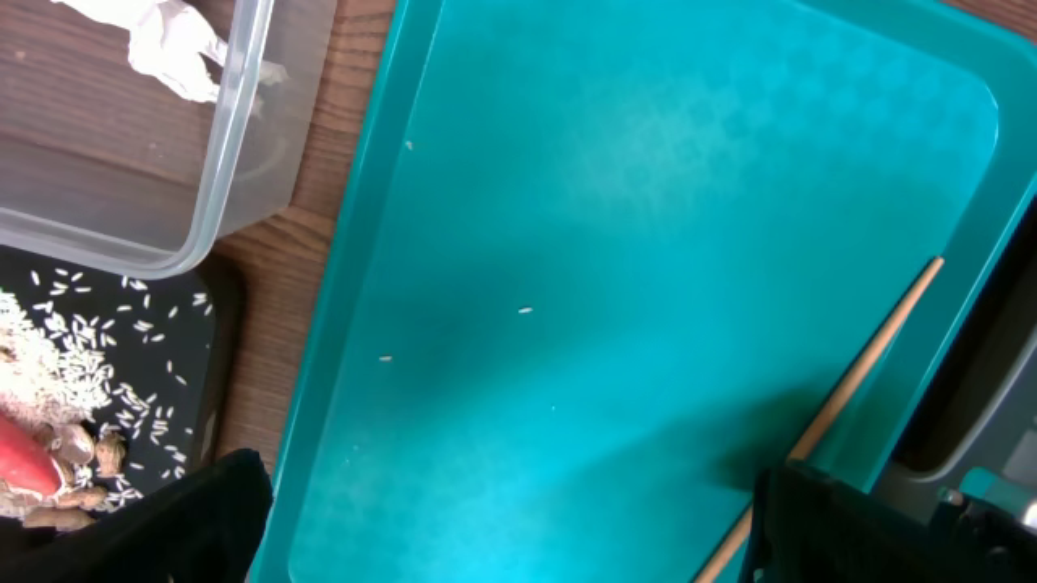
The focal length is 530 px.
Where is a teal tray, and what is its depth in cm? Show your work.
Pixel: (686, 172)
Opposite edges: (321, 291), (976, 291)
Apparent size = 976 − 321 = 655 px
Actual size ≈ 31.8 cm
Depth = focal length × actual size ÷ apparent size = 530 × 31.8 ÷ 655 = 25.7 cm
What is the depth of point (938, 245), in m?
0.263
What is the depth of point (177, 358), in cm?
26.2
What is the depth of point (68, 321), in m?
0.256
